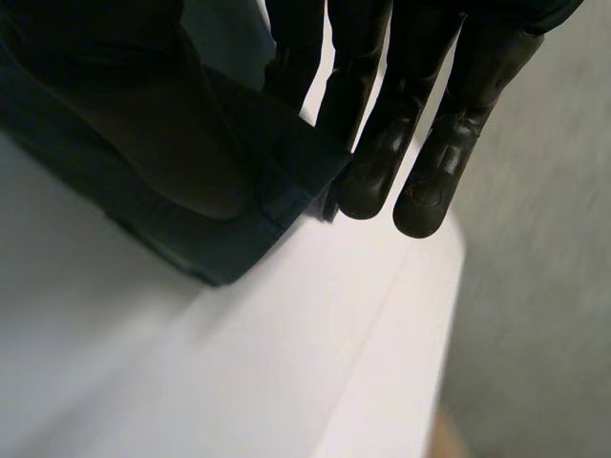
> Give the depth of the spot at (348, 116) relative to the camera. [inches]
approximately 5.6 inches
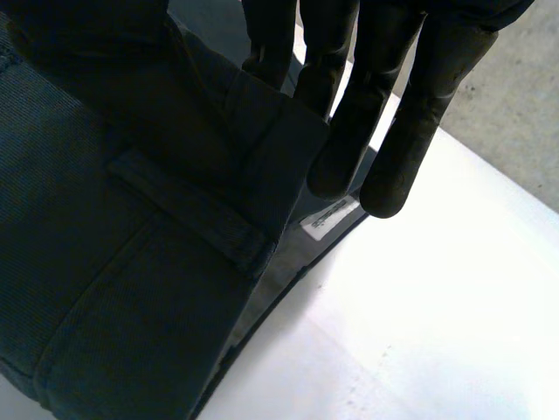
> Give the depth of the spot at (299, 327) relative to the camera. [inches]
approximately 6.6 inches
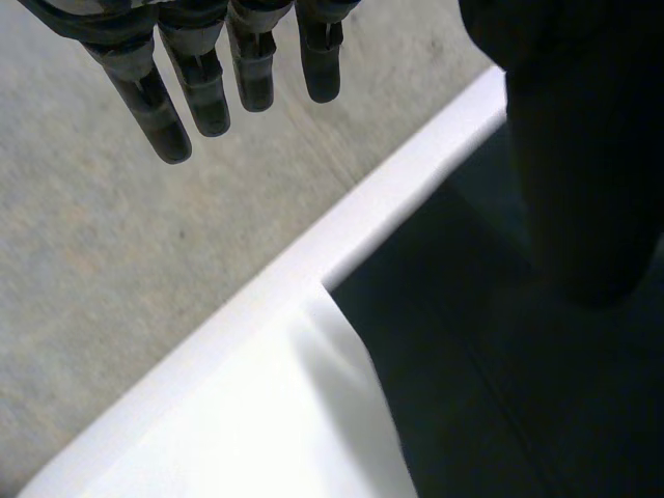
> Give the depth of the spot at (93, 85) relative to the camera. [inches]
approximately 17.1 inches
